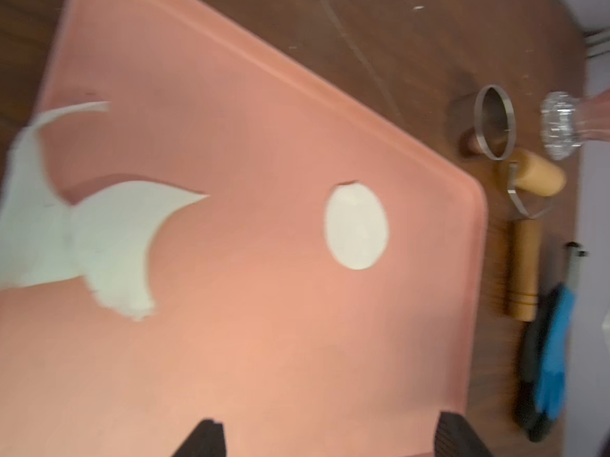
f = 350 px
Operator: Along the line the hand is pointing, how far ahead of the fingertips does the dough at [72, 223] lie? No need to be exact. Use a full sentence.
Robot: The approach depth from the fingertips to the dough at [72, 223] is about 9 centimetres.
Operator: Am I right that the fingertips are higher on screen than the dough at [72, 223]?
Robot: No.
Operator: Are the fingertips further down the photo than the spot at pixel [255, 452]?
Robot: No.
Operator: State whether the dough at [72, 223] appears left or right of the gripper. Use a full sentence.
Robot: For alignment with the dough at [72, 223], the direction of travel is left.
